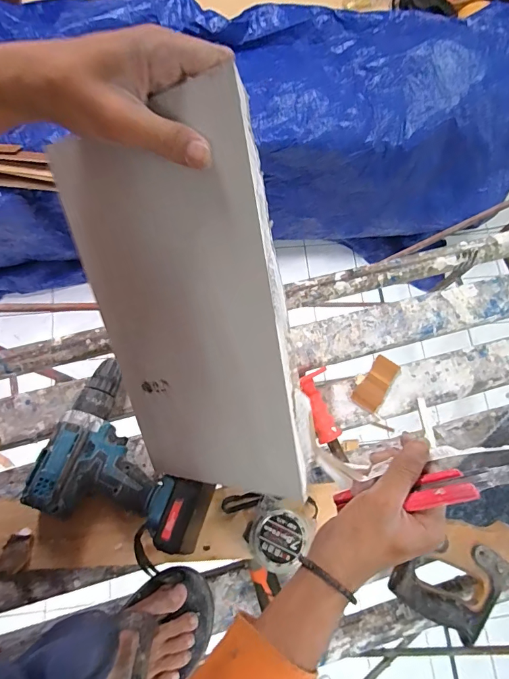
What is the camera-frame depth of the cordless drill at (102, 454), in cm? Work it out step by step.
Edge pixels: (49, 439), (213, 495)
Physical span parallel to the image plane ≈ 20.4 cm
Apparent span = √((213 − 49)² + (495 − 439)²) = 173 px
Focal length ≈ 400 px
Distance from the camera = focal length × physical span ÷ apparent span = 400 × 20.4 ÷ 173 = 47.2 cm
